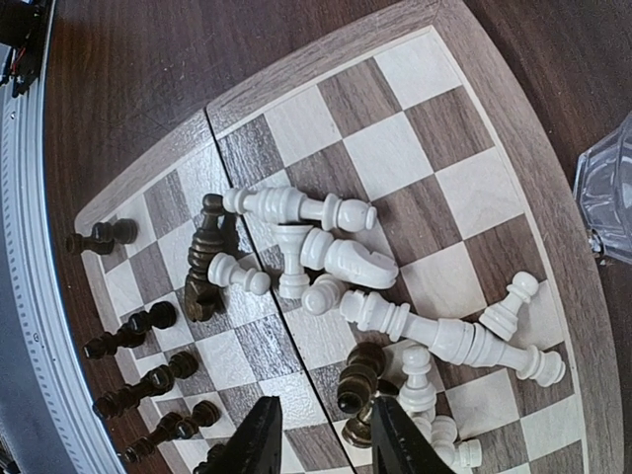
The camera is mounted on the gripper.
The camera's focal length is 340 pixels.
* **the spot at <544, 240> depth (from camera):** 12 cm
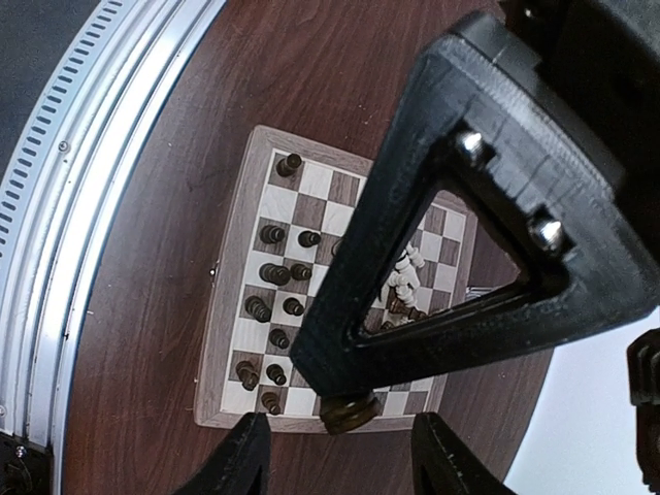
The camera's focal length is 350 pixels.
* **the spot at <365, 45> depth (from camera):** 38 cm
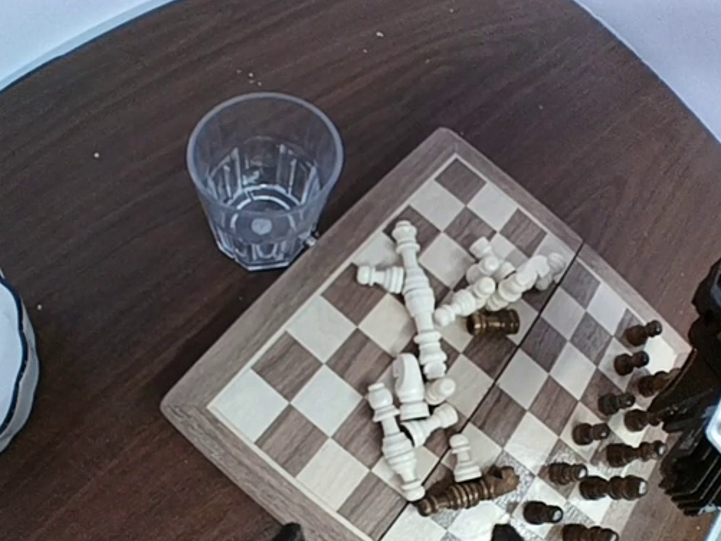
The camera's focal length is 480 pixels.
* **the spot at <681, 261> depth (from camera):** 40 cm
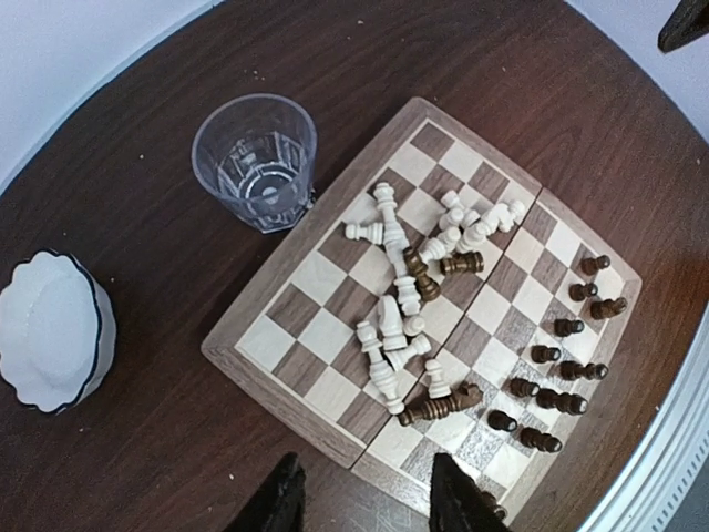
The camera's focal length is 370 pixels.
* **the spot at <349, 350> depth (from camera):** 27 cm
